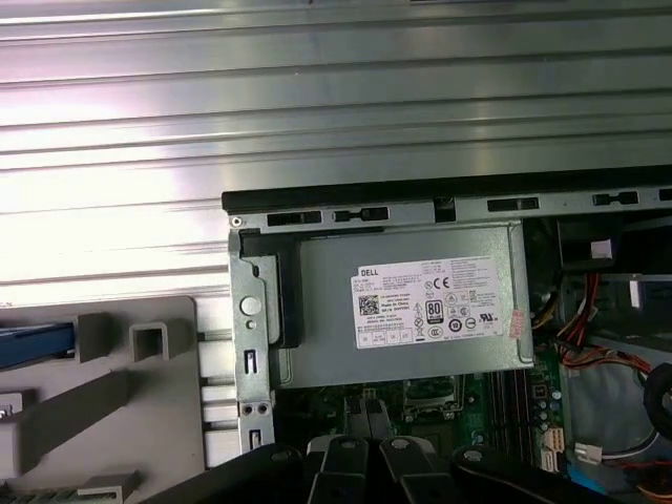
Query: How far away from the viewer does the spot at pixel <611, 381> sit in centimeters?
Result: 37.3 cm
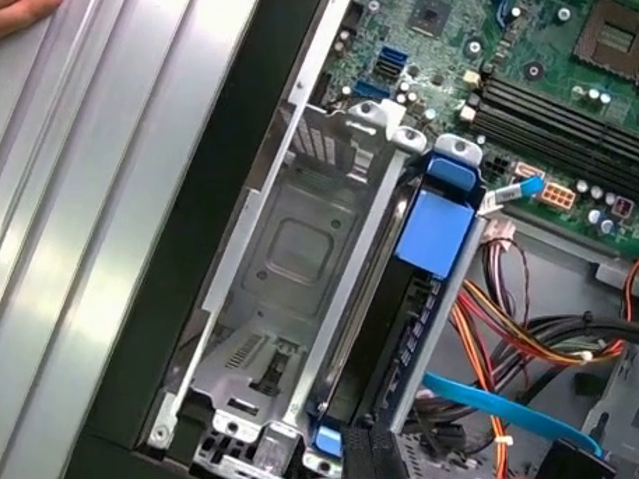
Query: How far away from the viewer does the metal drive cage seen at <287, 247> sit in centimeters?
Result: 35.2 cm
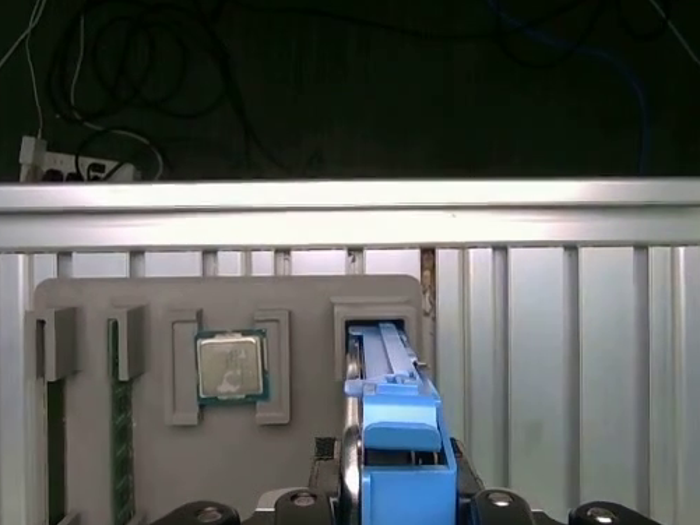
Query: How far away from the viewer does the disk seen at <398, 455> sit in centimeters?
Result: 12.8 cm
